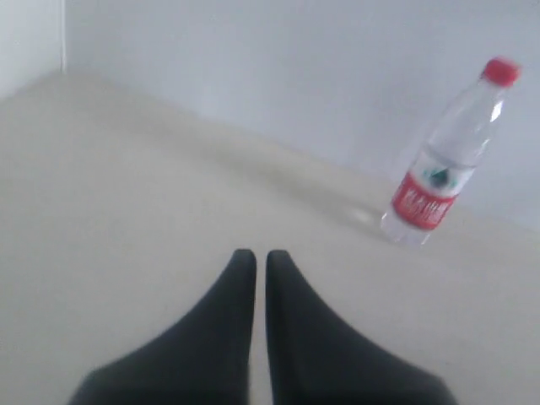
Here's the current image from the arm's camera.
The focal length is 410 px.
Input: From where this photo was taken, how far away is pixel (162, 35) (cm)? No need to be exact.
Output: 65 cm
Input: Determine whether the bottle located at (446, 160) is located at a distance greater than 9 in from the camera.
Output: yep
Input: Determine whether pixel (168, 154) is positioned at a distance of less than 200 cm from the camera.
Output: yep
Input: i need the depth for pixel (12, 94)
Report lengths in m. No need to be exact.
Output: 0.65 m
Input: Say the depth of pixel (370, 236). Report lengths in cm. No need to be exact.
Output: 56 cm
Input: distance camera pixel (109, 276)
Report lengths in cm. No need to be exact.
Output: 41 cm
